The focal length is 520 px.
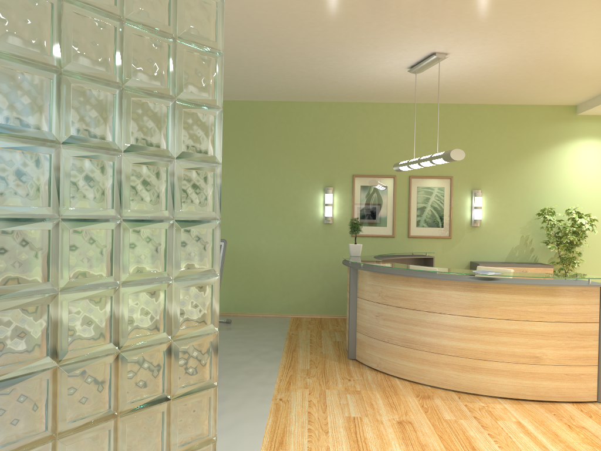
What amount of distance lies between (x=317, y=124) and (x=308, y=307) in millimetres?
2971

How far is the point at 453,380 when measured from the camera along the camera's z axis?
492cm

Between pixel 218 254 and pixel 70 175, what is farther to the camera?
pixel 218 254

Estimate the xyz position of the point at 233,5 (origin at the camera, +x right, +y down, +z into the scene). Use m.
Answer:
(-0.60, -1.96, 4.65)

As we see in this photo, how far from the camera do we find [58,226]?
55.4 inches

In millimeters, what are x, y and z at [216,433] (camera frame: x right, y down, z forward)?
(-304, 751, 1880)

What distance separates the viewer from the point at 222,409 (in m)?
4.37

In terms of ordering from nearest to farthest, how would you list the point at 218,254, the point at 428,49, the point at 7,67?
the point at 7,67 → the point at 218,254 → the point at 428,49

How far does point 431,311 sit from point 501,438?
1.41 m

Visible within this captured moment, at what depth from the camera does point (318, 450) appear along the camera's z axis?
3.62 m

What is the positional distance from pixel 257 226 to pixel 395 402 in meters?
4.43

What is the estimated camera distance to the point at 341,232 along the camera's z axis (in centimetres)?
843

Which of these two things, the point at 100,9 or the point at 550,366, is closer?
the point at 100,9

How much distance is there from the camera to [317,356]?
6105mm

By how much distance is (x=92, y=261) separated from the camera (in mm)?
1500

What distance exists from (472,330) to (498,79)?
12.2ft

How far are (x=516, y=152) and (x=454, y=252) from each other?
187cm

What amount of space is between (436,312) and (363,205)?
3605 mm

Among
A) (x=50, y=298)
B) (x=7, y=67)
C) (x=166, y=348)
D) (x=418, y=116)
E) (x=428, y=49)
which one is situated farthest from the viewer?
(x=418, y=116)

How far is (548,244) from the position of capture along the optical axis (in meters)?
8.11

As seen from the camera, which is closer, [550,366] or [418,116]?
[550,366]

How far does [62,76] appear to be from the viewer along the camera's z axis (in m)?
1.41

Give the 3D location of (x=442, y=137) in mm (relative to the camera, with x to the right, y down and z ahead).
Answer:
(2279, -1411, 8370)
